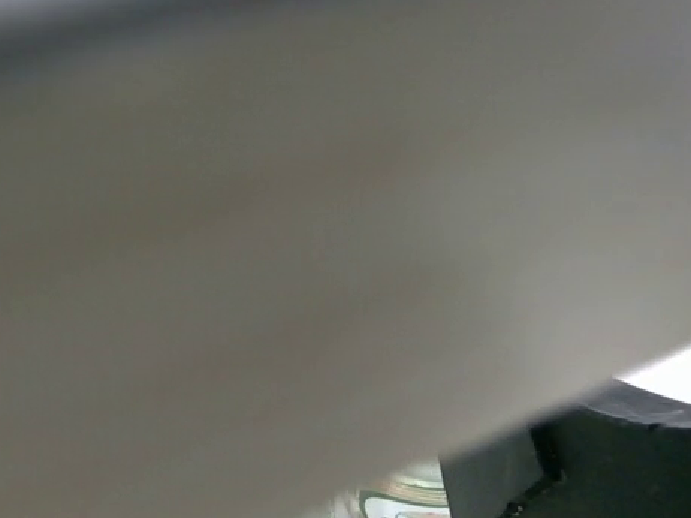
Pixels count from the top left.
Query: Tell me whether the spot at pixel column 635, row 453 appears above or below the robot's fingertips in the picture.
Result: In the picture, the spot at pixel column 635, row 453 is below the robot's fingertips.
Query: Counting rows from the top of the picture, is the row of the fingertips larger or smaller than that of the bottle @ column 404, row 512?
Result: The row number is smaller for the fingertips.
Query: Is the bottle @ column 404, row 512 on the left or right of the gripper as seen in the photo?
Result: The bottle @ column 404, row 512? right.
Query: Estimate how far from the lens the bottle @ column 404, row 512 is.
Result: Somewhere near 20.2 centimeters.
